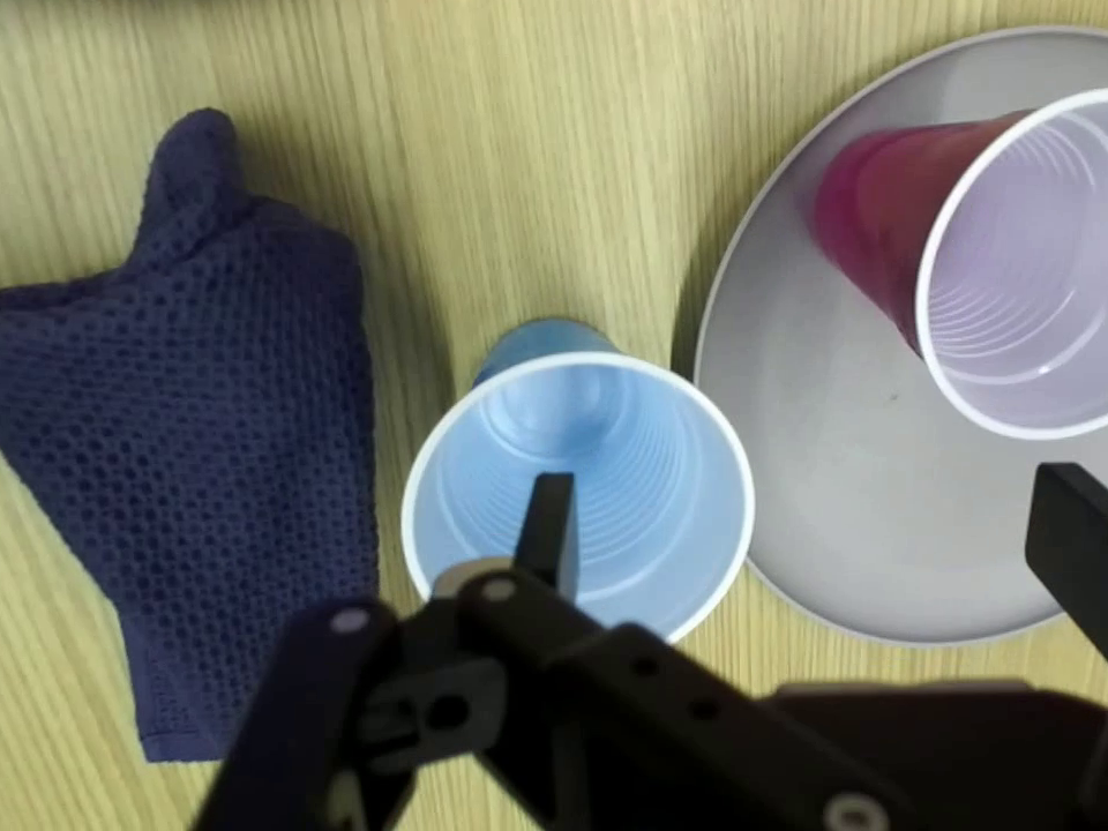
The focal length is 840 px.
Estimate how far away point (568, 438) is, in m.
0.33
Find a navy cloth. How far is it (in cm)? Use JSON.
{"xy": [158, 379], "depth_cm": 23.3}
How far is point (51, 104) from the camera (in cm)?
26.9
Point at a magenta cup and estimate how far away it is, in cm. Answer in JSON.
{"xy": [1031, 229], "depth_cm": 28.8}
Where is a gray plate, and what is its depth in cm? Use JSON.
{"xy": [892, 486], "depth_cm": 37.3}
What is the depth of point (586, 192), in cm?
30.9
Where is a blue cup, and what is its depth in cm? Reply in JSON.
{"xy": [574, 407], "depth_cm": 33.1}
